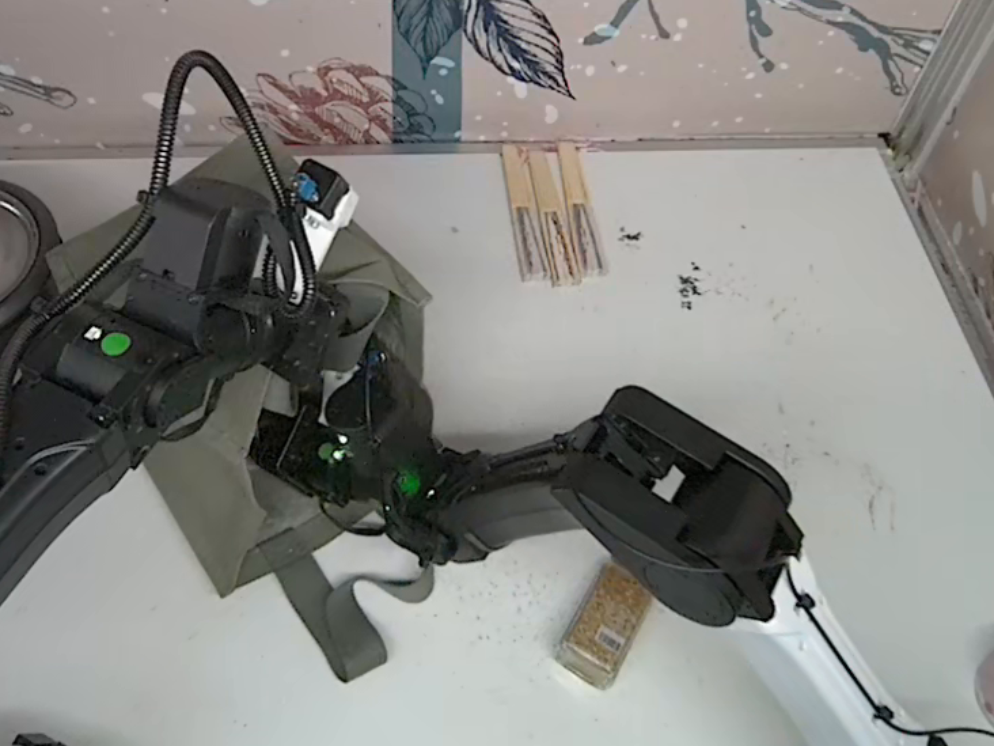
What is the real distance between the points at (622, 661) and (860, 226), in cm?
61.4
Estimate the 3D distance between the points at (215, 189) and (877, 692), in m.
0.530
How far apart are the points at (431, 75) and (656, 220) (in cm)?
32.0
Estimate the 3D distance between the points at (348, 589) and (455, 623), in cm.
9.9
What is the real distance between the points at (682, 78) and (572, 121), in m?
0.142
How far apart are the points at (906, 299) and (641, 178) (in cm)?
32.1
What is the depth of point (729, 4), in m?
1.129
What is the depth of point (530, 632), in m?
0.860
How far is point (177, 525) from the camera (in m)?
0.913
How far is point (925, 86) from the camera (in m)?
1.210
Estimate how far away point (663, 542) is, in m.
0.566
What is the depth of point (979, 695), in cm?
82.2
